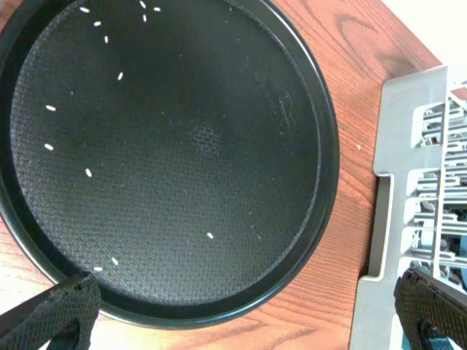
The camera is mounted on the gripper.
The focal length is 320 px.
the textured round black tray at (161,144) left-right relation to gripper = left
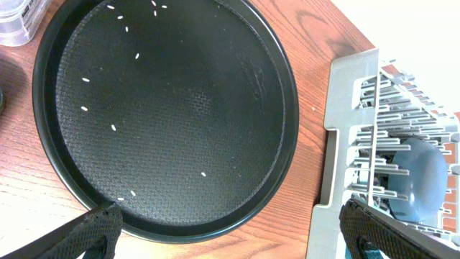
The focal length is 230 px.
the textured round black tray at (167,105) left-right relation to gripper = left
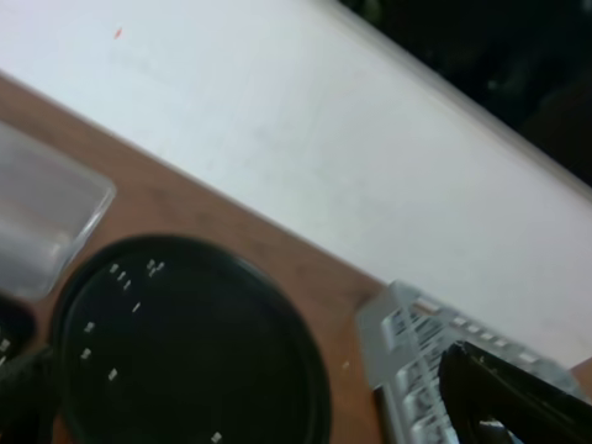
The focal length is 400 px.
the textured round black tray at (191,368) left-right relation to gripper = left
